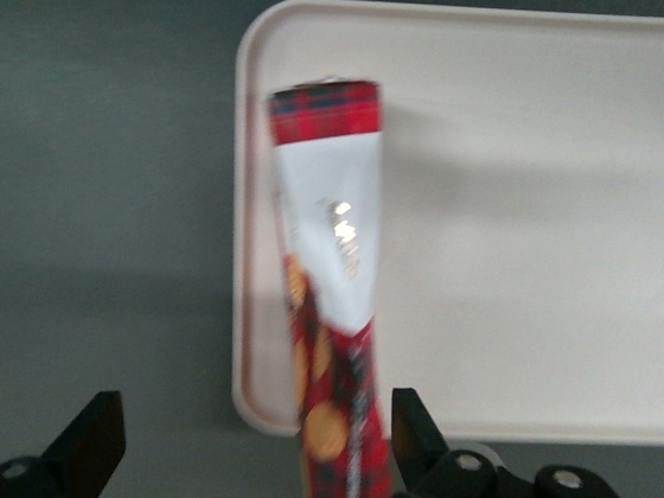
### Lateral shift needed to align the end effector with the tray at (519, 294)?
Right 15.9cm.

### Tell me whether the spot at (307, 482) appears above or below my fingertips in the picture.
Below.

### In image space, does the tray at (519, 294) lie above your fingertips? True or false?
True.

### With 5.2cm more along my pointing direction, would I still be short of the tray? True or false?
True.

